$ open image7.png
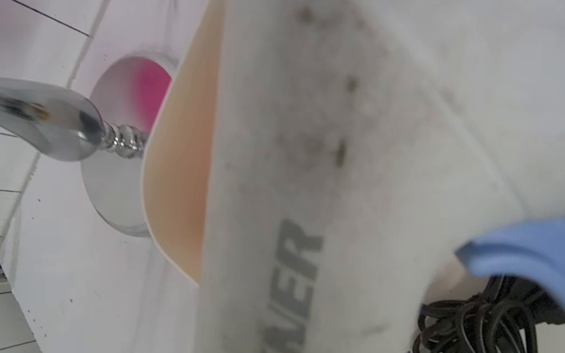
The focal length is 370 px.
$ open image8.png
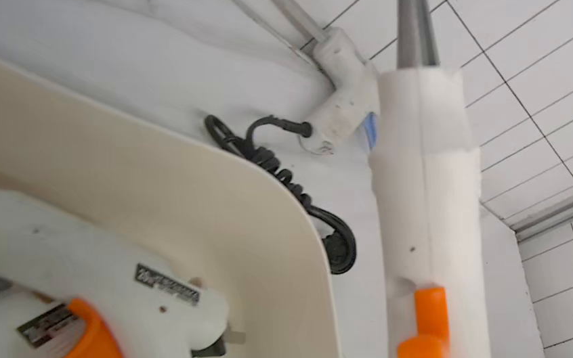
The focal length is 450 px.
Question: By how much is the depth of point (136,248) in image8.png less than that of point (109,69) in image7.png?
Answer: 13.0 cm

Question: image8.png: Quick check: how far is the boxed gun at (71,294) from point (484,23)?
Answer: About 43.5 cm

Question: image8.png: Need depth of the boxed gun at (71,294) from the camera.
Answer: About 20.0 cm

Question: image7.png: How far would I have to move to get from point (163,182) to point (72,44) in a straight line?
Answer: About 24.4 cm

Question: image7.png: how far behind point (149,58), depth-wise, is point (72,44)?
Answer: About 5.2 cm

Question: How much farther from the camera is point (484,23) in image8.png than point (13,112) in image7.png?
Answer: 24.4 cm

